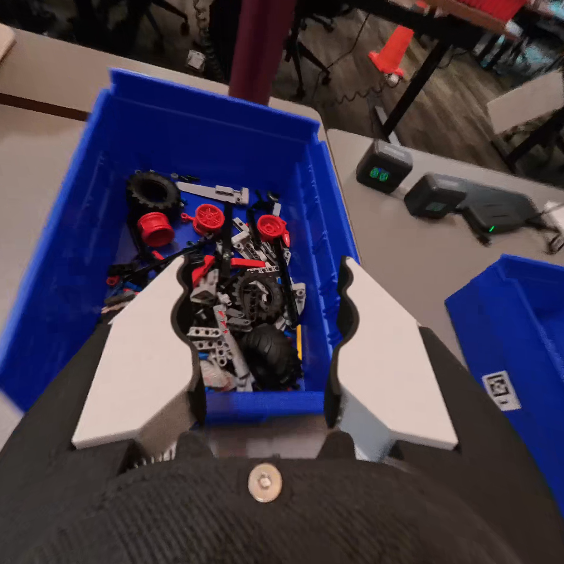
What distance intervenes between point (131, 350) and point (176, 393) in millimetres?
21

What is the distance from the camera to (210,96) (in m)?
0.283

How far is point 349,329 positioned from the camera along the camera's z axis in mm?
101

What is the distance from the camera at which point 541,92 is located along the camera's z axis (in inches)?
92.21

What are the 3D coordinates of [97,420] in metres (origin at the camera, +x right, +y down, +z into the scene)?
(-0.040, 0.030, 0.060)

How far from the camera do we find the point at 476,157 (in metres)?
2.461

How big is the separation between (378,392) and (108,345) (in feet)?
0.239

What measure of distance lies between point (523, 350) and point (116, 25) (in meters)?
2.242

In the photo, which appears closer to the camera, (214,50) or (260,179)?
(260,179)

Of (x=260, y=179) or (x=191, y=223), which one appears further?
(x=260, y=179)

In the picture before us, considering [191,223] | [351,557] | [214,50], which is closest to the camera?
[351,557]

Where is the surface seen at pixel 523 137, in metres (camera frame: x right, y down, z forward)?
(2.344, -1.414, 2.982)

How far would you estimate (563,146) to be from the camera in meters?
2.904

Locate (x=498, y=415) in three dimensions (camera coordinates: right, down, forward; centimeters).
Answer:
(4.8, 3.0, 6.8)

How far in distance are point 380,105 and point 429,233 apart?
2427 millimetres

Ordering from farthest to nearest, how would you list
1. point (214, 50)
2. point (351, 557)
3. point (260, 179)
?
point (214, 50)
point (260, 179)
point (351, 557)

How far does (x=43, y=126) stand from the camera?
0.323 m

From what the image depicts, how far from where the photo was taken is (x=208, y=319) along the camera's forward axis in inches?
9.85

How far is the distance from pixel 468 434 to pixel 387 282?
36.5 cm

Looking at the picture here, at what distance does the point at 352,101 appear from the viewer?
2289mm

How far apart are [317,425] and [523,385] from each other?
23.3 cm

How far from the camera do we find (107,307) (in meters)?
0.240
